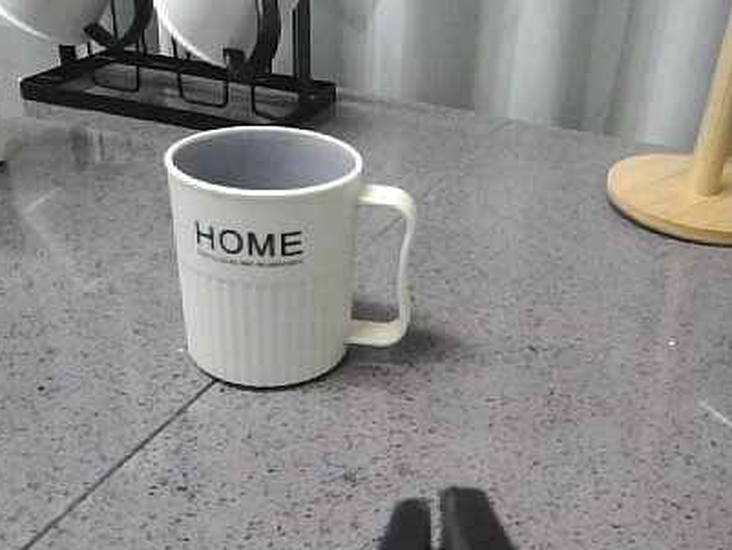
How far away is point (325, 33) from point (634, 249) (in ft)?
1.416

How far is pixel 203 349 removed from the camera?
0.404 m

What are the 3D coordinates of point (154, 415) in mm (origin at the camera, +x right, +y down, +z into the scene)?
(-89, 60, 385)

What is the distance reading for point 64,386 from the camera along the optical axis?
40.3 cm

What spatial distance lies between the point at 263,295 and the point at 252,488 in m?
0.080

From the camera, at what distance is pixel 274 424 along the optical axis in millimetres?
382

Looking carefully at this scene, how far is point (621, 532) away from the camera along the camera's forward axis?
0.330 meters

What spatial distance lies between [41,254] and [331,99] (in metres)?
0.330

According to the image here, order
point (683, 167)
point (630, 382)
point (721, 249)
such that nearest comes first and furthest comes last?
point (630, 382), point (721, 249), point (683, 167)

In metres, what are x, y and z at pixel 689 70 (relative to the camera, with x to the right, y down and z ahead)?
(0.263, -0.166, 0.727)

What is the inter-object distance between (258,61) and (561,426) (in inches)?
14.09

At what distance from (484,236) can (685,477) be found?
232 millimetres

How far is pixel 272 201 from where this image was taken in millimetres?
355

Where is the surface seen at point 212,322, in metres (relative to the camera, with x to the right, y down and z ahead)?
(-0.066, 0.021, 0.391)

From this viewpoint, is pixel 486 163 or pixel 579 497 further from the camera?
pixel 486 163

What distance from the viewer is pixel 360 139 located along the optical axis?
70.6 cm

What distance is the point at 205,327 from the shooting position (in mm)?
396

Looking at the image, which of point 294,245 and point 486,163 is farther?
point 486,163

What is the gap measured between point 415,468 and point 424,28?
1.765ft

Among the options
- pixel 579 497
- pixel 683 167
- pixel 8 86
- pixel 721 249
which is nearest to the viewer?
pixel 579 497

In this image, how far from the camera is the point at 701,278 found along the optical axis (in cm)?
51.7

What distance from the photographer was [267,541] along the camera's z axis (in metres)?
0.321
